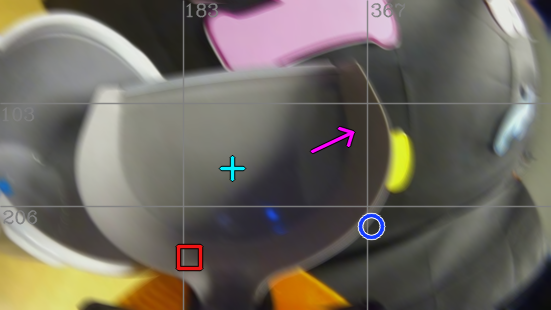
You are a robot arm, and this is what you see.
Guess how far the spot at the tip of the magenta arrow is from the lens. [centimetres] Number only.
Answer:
15.2
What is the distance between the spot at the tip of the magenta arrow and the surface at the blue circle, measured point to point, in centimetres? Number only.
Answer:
52.4
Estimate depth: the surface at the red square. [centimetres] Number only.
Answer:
11.2
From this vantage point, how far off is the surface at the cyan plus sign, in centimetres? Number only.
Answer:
14.4
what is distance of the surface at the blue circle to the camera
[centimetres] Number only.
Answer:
57.2
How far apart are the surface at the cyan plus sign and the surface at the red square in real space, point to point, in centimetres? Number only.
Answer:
6.6
